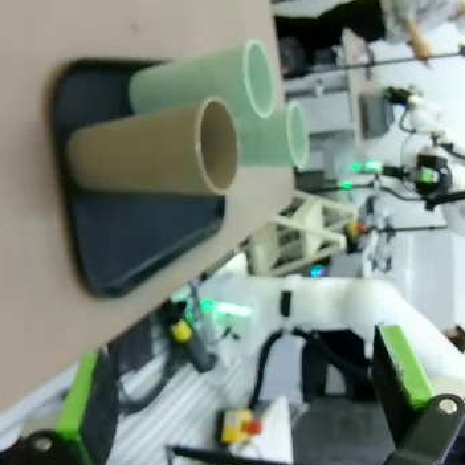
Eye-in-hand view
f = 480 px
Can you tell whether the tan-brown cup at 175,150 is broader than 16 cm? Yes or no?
No

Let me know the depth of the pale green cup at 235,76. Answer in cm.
Depth: 49.5 cm.

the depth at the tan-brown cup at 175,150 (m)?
Looks like 0.399 m.

